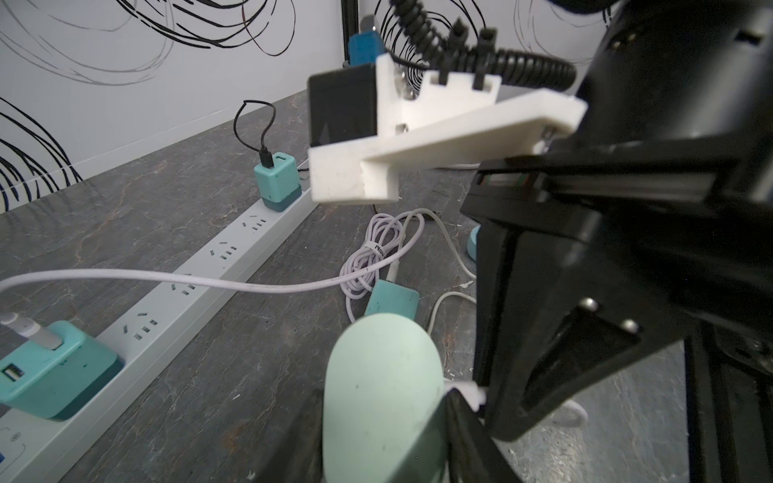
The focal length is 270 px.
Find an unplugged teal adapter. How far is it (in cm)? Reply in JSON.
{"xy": [391, 298], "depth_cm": 23.1}
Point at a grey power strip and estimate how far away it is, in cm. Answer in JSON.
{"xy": [201, 304], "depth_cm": 23.8}
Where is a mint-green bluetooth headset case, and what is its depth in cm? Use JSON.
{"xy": [381, 397], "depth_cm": 8.2}
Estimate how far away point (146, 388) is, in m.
0.214
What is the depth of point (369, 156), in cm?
10.7
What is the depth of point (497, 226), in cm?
12.5
